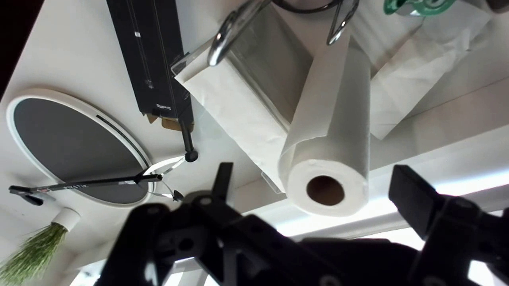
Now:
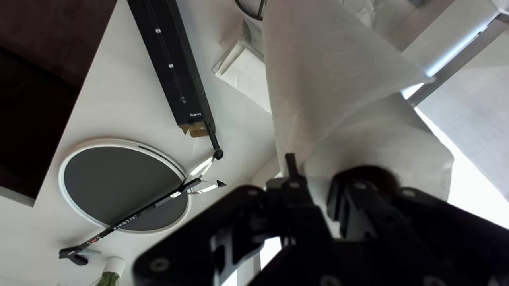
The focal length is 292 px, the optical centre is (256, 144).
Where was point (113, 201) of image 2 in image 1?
[67, 161]
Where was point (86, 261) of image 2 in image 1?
[40, 202]
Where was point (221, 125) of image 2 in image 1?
[201, 124]
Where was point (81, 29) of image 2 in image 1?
out of view
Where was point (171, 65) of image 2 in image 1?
[137, 34]
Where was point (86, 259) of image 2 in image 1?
[40, 201]
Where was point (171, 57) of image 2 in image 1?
[139, 25]
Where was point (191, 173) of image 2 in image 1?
[155, 164]
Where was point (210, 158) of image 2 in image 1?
[182, 156]
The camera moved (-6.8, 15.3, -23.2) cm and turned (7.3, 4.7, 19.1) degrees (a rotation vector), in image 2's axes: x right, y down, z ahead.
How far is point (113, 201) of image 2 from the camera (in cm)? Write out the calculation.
Same point in image 1: (67, 161)
Lens distortion: small
With the camera's turn undone = (67, 161) rotated by (-7.3, -4.7, -19.1) degrees = (49, 272)
Disparity in y = 272 − 201 = 71 px
Pixels from centre = 272 − 144 = 128 px
Depth = (focal length × move down − pixels from centre × move ahead) / disparity = (292 × 15.3 − 128 × (-23.2)) / 71 = (4467.6 − (-2969.6)) / 71 = 7437.2 / 71 = 104.7 cm
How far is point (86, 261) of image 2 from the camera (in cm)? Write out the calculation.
Same point in image 1: (40, 202)
Lens distortion: small
With the camera's turn undone = (40, 202) rotated by (-7.3, -4.7, -19.1) degrees = (30, 328)
Disparity in y = 328 − 261 = 67 px
Pixels from centre = 328 − 144 = 184 px
Depth = (focal length × move down − pixels from centre × move ahead) / disparity = (292 × 15.3 − 184 × (-23.2)) / 67 = (4467.6 − (-4268.8)) / 67 = 8736.4 / 67 = 130.4 cm
